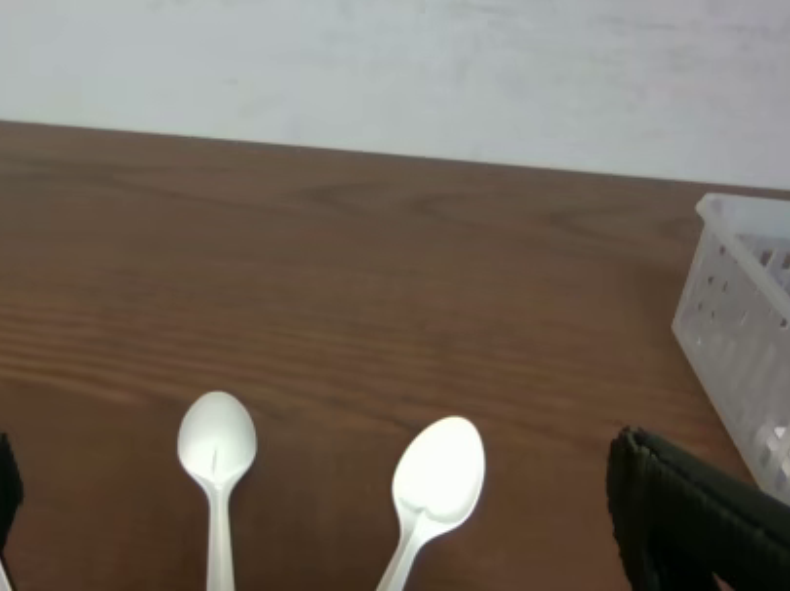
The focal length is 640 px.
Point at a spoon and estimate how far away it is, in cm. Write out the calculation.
Location: (437, 484)
Edge pixels: (394, 500), (471, 511)
Span in pixels = sqrt((471 - 394)^2 + (511 - 500)^2) = 78 px
Real span ≈ 3.3 cm
Distance from the camera = focal length * real span / span in pixels = 640 * 3.3 / 78 = 27.1 cm
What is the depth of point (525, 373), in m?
0.361
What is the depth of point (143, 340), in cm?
36.6
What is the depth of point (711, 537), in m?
0.071
